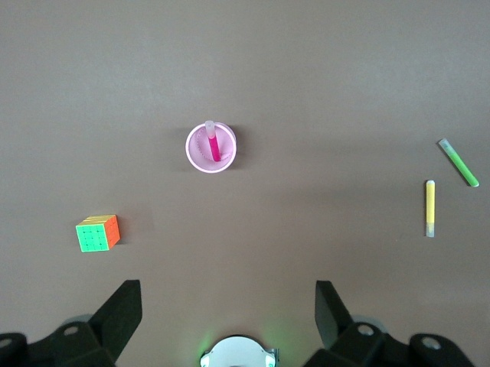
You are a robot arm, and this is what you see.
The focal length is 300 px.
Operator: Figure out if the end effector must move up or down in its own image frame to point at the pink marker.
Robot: Up in the wrist-cam view.
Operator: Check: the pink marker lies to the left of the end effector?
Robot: Yes
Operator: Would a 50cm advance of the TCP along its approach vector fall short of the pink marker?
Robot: No
